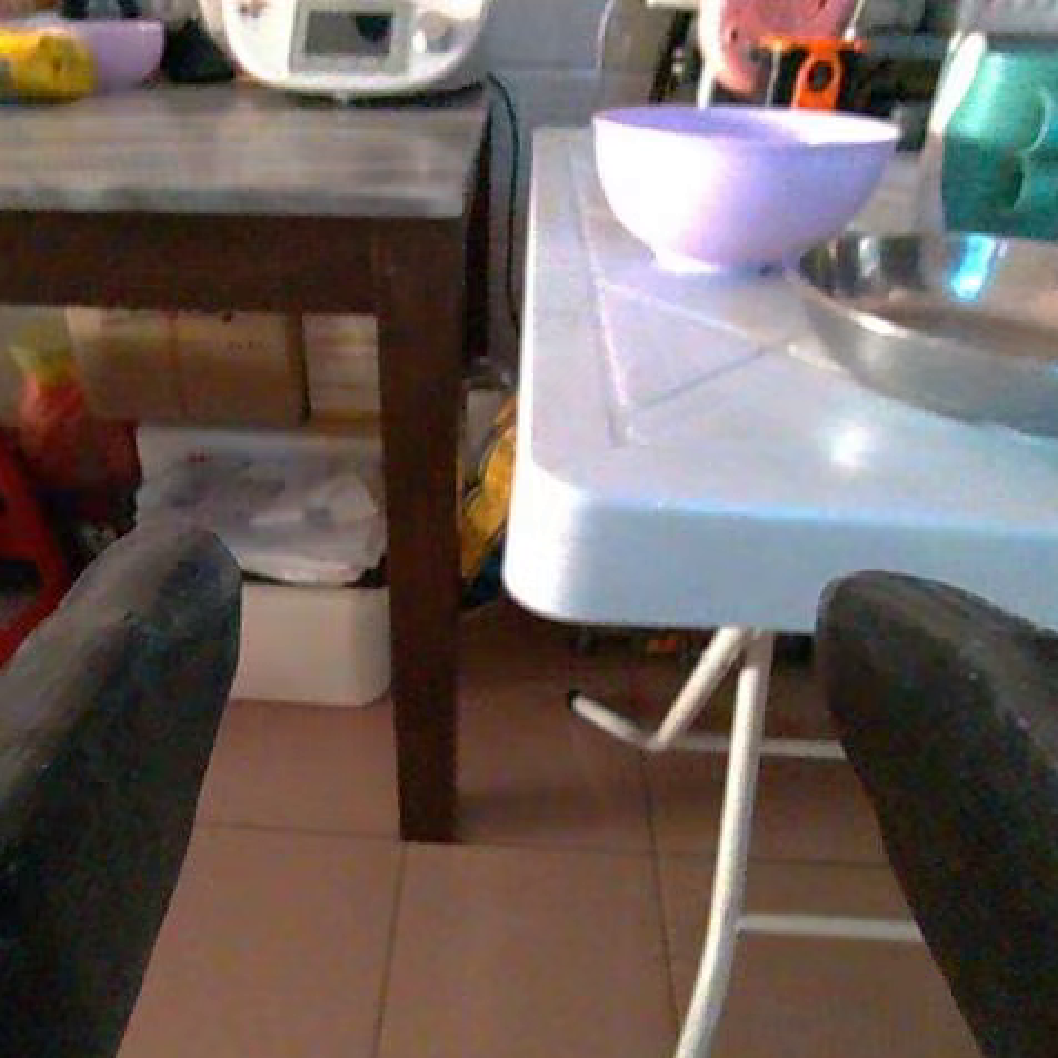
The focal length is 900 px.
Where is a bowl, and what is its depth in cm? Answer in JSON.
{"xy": [725, 187], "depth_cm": 38.3}
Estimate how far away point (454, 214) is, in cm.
59.6
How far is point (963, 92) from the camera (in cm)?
42.3
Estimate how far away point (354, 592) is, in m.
1.042
